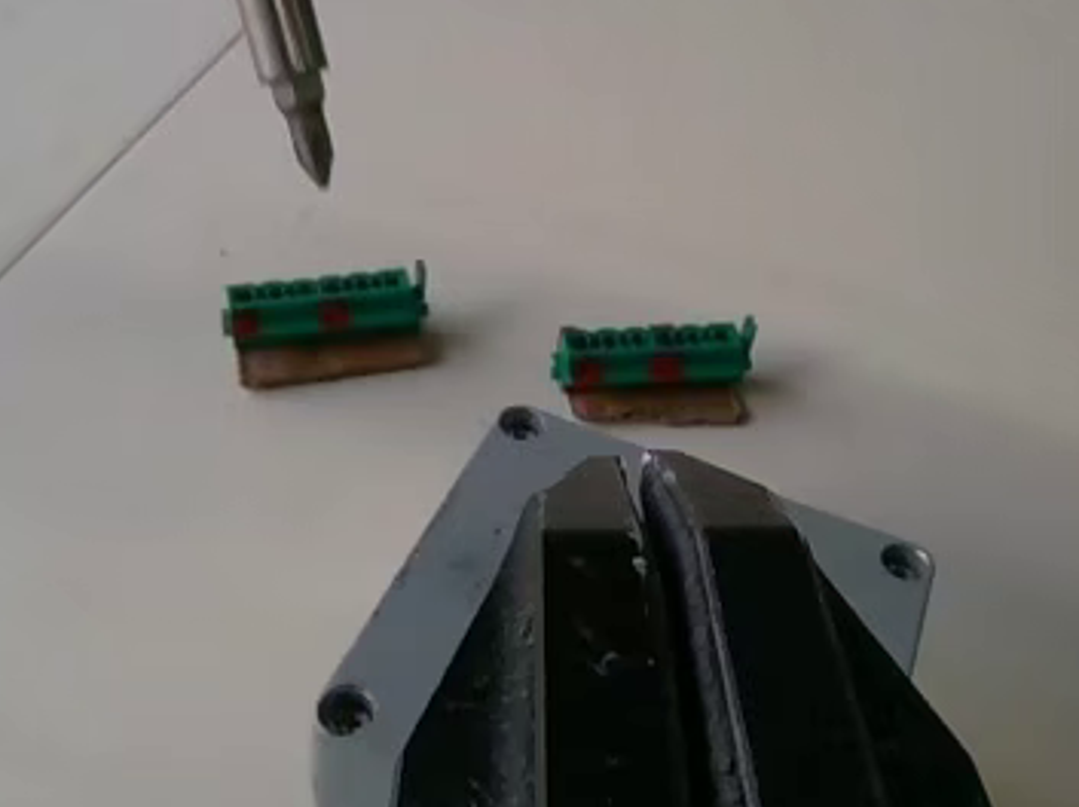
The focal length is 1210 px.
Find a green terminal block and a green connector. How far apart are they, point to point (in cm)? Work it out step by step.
Green terminal block: pixel (646, 353), depth ≈ 28.5 cm
Green connector: pixel (334, 307), depth ≈ 28.4 cm
Difference in the image plane ≈ 7.4 cm
Depth difference = 28.5 - 28.4 = 0.1 cm
Total distance = √(difference in the image plane² + depth difference²) = √(7.4² + 0.1²) = 7.4 cm
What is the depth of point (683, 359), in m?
0.29
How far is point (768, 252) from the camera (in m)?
0.34
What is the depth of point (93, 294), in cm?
30.0
